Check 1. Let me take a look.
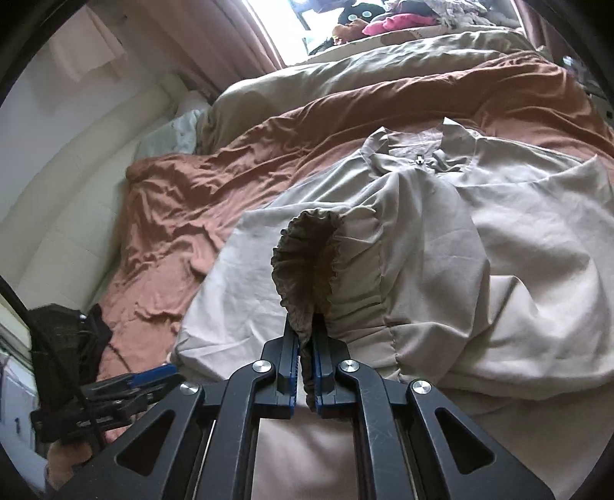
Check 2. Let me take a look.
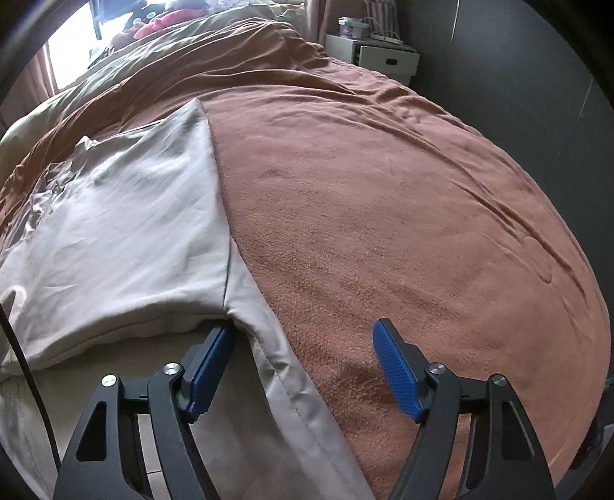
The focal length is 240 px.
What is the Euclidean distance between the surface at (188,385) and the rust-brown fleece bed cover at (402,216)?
approx 170 mm

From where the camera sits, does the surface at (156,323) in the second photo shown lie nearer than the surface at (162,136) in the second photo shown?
Yes.

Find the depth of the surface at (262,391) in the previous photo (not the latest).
That's 68 mm.

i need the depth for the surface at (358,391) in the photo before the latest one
The camera is 65 mm from the surface at (358,391) in the photo before the latest one.

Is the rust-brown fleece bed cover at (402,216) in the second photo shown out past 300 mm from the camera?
No.

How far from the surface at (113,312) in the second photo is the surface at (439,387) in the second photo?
My estimate is 151 mm.

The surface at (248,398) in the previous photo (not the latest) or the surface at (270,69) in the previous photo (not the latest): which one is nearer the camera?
I'd say the surface at (248,398) in the previous photo (not the latest).

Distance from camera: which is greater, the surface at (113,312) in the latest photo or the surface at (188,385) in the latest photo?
The surface at (113,312) in the latest photo, by depth.

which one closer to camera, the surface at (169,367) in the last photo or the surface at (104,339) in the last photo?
It's the surface at (169,367) in the last photo.

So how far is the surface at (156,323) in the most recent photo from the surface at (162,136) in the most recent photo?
About 192 mm, straight-line.

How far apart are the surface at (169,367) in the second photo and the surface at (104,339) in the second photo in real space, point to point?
Roughly 83 mm.

